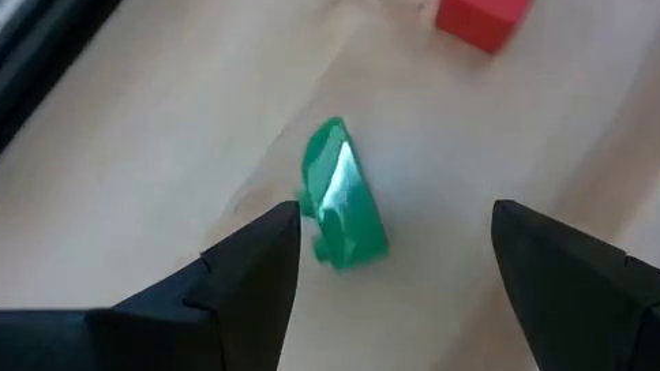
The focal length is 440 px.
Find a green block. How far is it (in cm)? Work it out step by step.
Pixel: (340, 197)
Endpoints: (316, 131), (356, 267)
Size in pixels = √((356 - 316)² + (267 - 131)²) = 142 px
True size ≈ 4.7 cm
Depth = focal length · true size / size in pixels = 440 · 4.7 / 142 = 14.6 cm
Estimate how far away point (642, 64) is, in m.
0.18
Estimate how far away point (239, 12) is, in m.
0.19
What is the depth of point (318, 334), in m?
0.17
